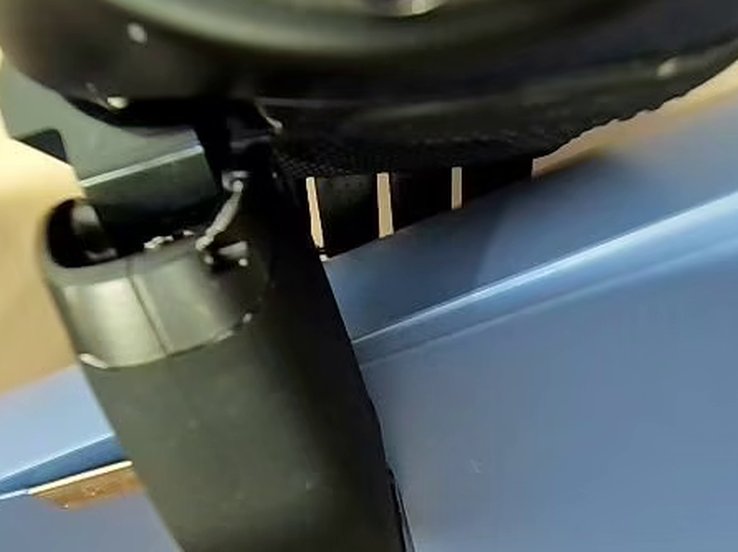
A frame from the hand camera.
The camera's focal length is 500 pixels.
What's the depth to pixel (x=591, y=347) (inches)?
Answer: 3.3
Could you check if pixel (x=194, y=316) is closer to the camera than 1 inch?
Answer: nope
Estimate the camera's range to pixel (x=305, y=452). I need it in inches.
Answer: 2.5
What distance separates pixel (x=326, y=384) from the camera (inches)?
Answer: 2.5
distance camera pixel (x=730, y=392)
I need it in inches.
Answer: 3.5
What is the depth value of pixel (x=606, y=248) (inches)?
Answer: 2.9
